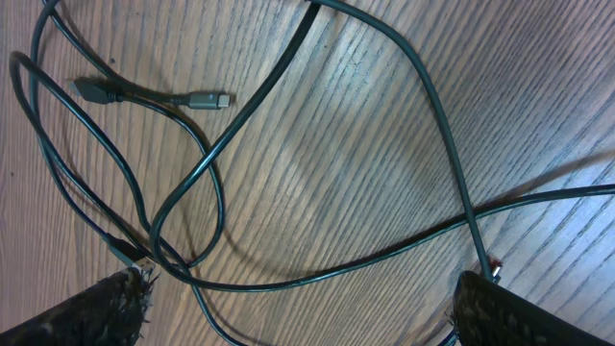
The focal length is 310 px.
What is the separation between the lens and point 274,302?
0.25 m

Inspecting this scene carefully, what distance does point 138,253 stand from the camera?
0.25 meters

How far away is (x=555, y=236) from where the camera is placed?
6.87 inches

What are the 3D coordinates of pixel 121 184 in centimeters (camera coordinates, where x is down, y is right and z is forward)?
(1.0, -14.8, 25.0)

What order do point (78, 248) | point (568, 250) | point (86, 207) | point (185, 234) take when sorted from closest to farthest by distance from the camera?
point (568, 250) < point (185, 234) < point (86, 207) < point (78, 248)

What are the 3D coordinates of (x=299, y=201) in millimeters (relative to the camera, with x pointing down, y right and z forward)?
(20, -4, 211)

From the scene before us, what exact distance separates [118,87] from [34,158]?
0.12 metres

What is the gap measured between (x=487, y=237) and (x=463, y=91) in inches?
3.47

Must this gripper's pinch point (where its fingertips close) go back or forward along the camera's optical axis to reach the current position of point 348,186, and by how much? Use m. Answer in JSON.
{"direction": "forward", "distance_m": 0.104}

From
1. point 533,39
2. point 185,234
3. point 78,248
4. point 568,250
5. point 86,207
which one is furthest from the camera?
point 78,248

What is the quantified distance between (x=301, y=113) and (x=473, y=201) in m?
0.11

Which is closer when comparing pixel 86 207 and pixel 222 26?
pixel 222 26

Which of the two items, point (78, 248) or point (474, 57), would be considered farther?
point (78, 248)

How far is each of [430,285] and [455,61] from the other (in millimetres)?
140

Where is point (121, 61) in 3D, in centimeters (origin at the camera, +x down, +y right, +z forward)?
(-7.6, -12.7, 21.4)

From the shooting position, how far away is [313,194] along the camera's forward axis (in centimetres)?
20.7

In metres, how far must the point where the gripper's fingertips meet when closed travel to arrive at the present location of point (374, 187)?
0.11

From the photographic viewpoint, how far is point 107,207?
10.34 inches

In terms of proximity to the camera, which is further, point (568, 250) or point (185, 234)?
point (185, 234)

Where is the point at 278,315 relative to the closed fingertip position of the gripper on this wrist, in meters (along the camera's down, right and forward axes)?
(0.081, -0.021, 0.154)

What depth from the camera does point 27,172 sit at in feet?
0.90

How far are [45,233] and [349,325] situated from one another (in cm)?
29.4

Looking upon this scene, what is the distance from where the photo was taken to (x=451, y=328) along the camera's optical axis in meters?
0.21

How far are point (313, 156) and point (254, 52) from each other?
0.238ft

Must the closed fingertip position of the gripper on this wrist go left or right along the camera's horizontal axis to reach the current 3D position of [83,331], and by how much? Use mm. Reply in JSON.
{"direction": "left", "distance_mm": 48}

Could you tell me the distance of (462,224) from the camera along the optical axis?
0.607ft

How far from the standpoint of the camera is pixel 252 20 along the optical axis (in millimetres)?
182
